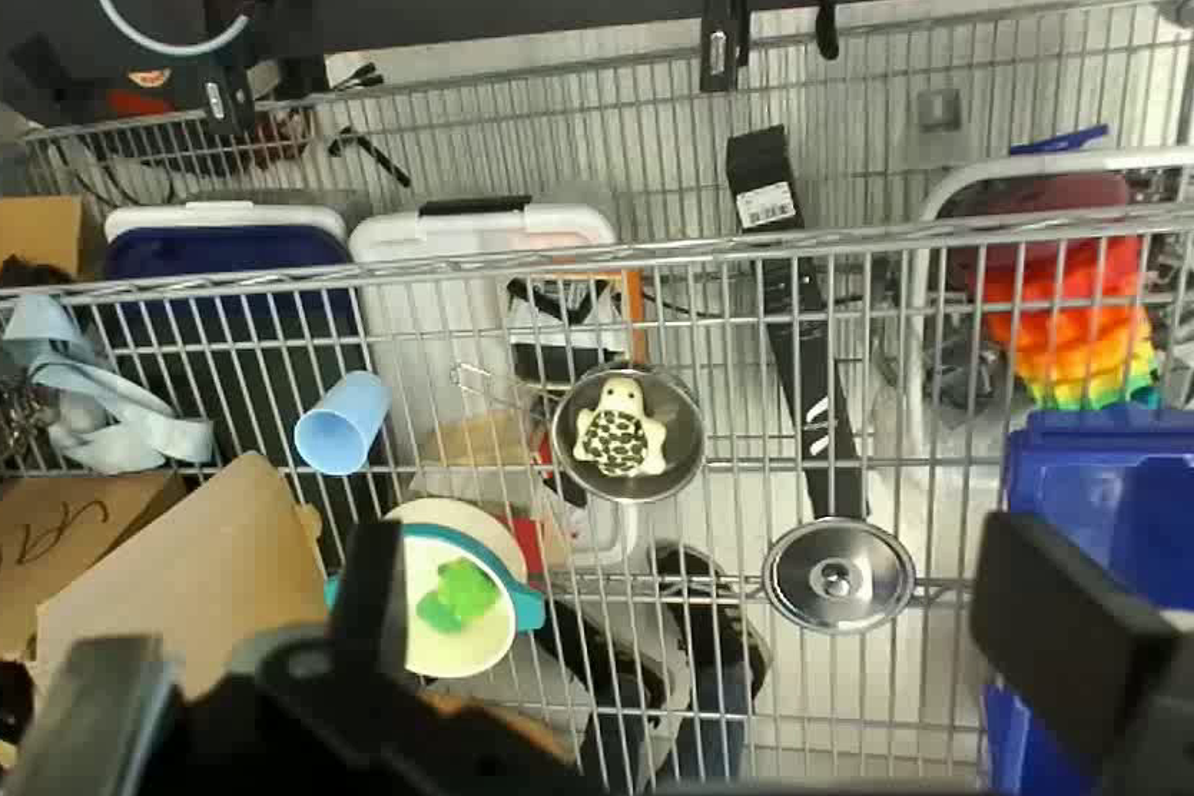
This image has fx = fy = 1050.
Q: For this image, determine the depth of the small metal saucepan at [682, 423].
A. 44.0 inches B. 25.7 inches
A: B. 25.7 inches
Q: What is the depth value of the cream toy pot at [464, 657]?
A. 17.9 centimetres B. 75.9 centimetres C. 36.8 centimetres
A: B. 75.9 centimetres
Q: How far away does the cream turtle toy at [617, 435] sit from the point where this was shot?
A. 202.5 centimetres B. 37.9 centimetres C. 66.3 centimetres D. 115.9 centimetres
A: C. 66.3 centimetres
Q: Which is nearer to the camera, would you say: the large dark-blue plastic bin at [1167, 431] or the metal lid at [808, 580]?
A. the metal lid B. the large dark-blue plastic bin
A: B. the large dark-blue plastic bin
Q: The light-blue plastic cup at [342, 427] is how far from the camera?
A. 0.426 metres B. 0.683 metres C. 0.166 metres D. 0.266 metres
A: B. 0.683 metres
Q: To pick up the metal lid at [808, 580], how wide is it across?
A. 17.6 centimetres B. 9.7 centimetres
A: B. 9.7 centimetres
